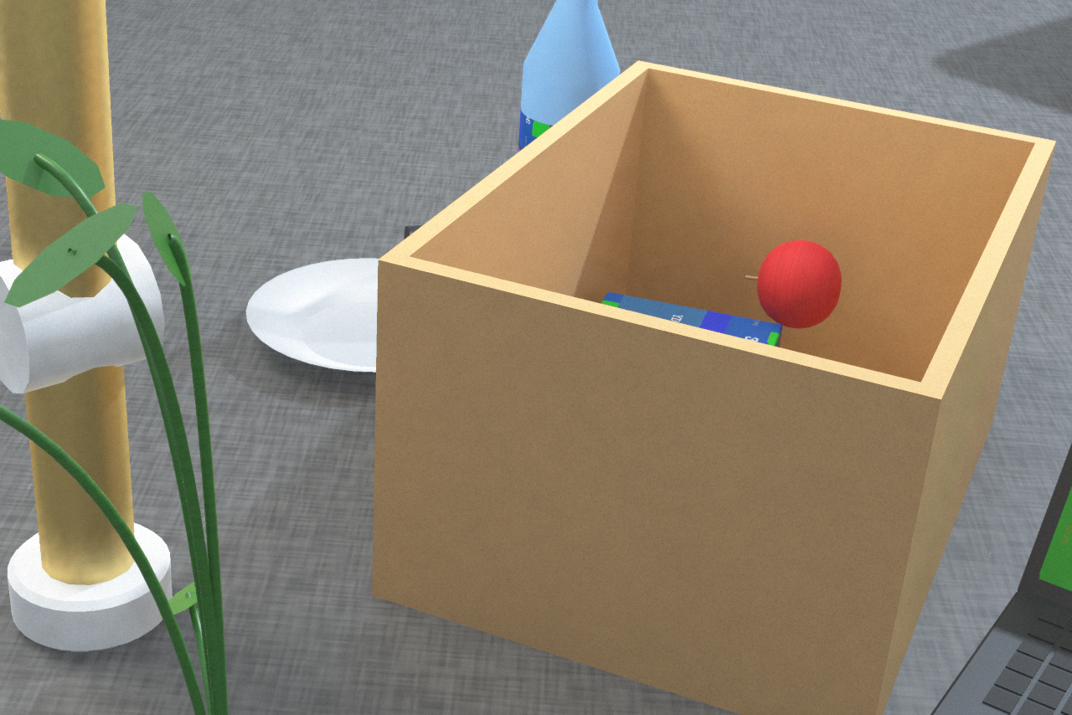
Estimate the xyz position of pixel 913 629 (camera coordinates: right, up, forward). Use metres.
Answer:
(0.222, -0.160, 0.962)

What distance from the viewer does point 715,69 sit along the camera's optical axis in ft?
6.21

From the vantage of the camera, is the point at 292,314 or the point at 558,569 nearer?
the point at 558,569

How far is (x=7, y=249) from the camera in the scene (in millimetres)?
1353

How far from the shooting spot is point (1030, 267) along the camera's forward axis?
4.765 feet

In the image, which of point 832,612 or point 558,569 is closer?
point 832,612

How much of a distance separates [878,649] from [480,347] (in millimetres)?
259

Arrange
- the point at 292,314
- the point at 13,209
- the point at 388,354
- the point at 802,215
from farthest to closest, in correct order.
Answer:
the point at 292,314 > the point at 802,215 > the point at 388,354 > the point at 13,209

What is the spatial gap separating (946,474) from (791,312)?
0.24 m

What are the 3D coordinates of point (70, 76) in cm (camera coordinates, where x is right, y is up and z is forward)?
(-21.8, 13.2, 76.6)

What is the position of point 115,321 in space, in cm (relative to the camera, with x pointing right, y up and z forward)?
(-21.5, 1.8, 83.4)

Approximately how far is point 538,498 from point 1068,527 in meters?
0.34

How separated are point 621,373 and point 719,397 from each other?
5.3cm

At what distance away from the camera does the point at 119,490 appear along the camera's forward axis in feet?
2.92

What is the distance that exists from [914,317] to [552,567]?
406mm

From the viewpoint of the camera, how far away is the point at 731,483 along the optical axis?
0.84 metres

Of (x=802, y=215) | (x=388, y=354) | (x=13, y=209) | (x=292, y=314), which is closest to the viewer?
(x=13, y=209)

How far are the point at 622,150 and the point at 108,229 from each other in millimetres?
730

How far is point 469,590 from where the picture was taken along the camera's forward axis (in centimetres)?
93.8

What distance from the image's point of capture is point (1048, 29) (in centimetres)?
212.7

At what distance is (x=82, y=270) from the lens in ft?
1.53

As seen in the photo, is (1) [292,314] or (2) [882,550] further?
(1) [292,314]

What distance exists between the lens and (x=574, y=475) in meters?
0.87
